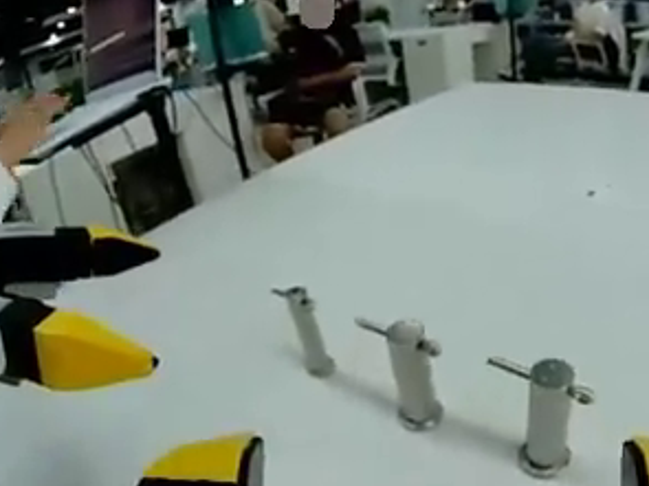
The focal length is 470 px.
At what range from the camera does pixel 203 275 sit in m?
0.460

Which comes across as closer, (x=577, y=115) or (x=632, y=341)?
(x=632, y=341)

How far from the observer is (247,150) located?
2.280m

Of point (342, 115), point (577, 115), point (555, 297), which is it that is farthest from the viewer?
point (342, 115)

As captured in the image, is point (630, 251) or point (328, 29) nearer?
point (630, 251)

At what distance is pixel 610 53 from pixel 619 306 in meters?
4.371

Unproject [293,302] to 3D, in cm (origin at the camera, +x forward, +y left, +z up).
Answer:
(27.2, 1.8, -3.4)

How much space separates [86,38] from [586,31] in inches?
168.05

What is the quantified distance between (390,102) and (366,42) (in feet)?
1.896

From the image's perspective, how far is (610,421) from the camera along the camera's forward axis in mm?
202

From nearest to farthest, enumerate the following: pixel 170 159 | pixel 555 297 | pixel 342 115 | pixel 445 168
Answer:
pixel 555 297 < pixel 445 168 < pixel 170 159 < pixel 342 115

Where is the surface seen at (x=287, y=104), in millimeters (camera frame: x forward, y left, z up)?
(2439, 218, 738)

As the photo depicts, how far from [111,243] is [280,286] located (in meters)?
0.180

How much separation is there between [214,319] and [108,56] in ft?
2.114

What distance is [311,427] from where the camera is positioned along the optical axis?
0.259 meters

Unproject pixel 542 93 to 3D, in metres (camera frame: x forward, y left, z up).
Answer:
(0.896, -0.462, 0.329)

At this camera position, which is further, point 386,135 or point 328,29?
point 328,29

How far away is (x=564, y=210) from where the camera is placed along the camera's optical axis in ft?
1.372

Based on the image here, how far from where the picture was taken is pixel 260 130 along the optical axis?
92.56 inches

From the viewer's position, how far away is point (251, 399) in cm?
29.2

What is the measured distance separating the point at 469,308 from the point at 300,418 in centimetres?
14.5

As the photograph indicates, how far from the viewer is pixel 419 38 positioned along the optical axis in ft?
11.062

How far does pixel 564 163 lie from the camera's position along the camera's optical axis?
20.69 inches
